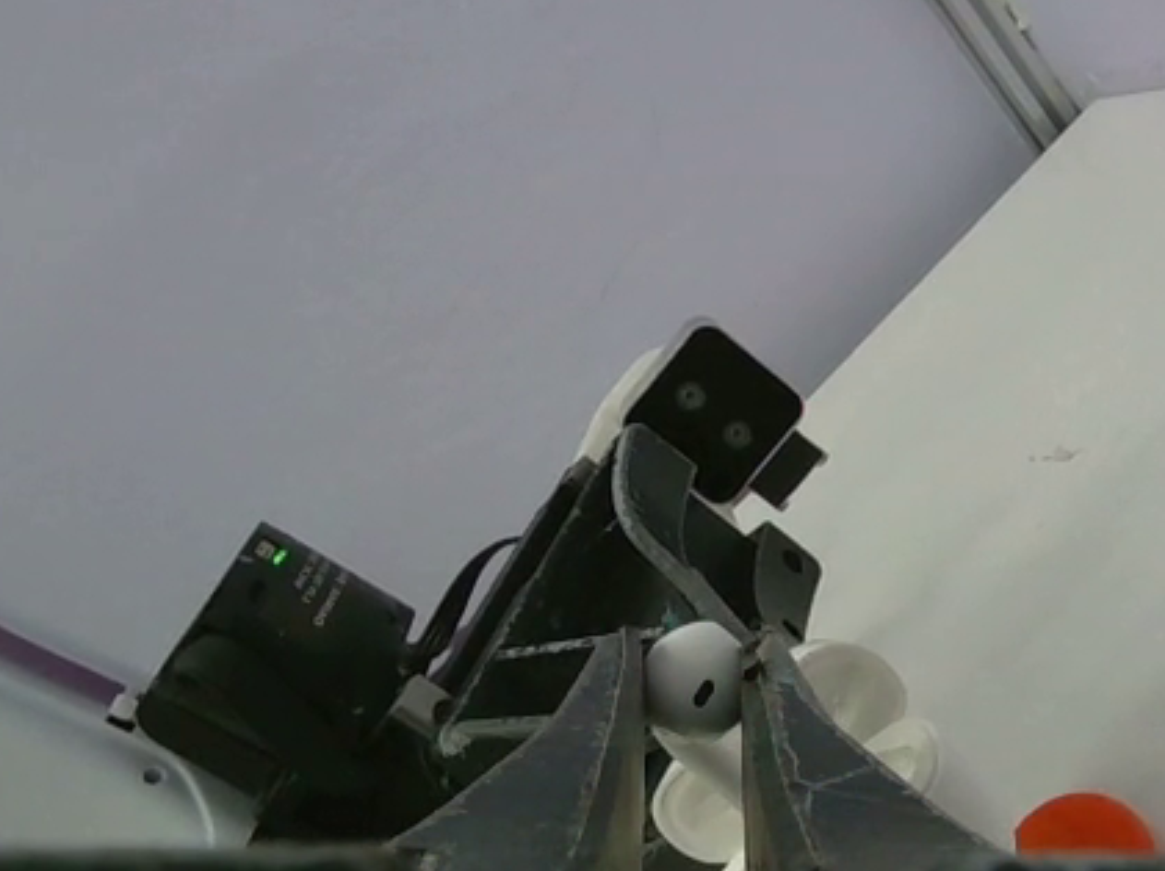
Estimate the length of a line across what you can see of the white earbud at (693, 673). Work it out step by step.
True span ~ 1.5 cm
Opposite edges: (693, 623), (693, 736)
Span in pixels = 736 - 623 = 113 px
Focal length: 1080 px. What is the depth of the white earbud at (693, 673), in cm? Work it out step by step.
Distance from the camera = focal length * true span / span in pixels = 1080 * 1.5 / 113 = 14.3 cm
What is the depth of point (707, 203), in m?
0.733
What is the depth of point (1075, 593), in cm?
42.6
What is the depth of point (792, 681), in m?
0.120
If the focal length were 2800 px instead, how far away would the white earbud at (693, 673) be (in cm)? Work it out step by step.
Distance from the camera = focal length * true span / span in pixels = 2800 * 1.5 / 113 = 37.2 cm
